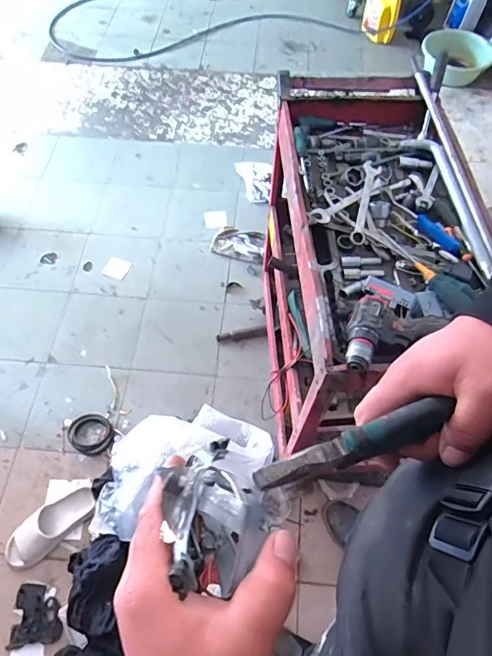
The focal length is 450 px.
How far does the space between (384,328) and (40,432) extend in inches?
47.48

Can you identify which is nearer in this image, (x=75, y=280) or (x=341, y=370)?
(x=341, y=370)

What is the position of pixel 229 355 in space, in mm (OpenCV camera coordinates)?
(-61, 99, 1627)

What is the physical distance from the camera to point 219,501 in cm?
27.7

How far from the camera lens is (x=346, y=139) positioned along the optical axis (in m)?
1.073

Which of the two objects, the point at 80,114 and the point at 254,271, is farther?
the point at 80,114

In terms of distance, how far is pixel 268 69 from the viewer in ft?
7.866

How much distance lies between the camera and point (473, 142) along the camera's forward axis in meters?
2.192

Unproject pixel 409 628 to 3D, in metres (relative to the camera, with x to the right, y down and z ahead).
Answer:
(0.100, 0.184, 0.277)

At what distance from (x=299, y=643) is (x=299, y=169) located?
115.3cm

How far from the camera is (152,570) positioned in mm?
269

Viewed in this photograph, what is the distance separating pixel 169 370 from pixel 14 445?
1.780 feet

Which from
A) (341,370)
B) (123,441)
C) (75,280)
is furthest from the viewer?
(75,280)

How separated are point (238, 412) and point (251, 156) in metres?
1.249

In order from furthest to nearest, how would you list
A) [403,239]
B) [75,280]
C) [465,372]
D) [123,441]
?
[75,280], [123,441], [403,239], [465,372]

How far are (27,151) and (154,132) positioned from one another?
600 millimetres

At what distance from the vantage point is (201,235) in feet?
6.214

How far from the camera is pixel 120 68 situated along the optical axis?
2401mm

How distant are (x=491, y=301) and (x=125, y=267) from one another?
160.8cm

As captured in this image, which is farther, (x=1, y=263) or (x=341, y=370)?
(x=1, y=263)

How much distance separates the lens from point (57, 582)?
1253 millimetres

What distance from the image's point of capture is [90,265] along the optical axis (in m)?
1.790

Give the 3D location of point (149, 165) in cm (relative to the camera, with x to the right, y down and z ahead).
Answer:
(-44.4, -74.5, 207.0)
